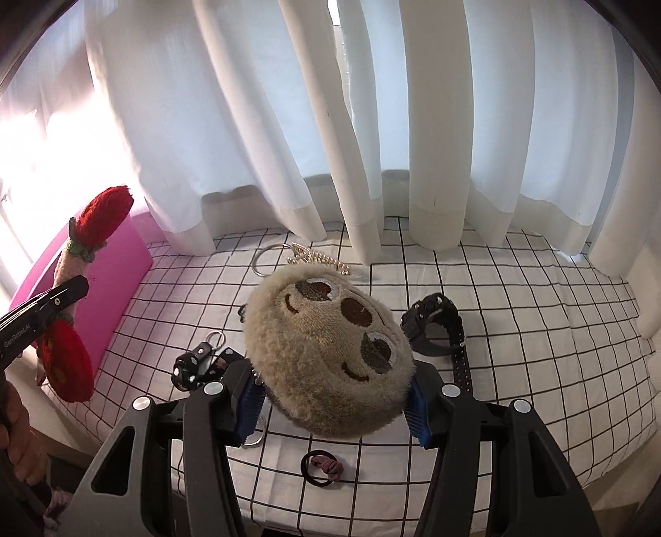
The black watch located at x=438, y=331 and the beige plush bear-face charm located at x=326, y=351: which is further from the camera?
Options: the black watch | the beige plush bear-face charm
the black watch
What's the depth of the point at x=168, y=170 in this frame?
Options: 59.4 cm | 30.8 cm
30.8 cm
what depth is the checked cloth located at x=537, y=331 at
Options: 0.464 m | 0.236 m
0.236 m
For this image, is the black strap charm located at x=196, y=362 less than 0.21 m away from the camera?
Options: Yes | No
No
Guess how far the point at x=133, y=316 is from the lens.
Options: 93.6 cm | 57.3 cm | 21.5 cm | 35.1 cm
35.1 cm
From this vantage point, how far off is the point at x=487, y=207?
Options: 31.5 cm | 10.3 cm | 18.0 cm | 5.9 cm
31.5 cm
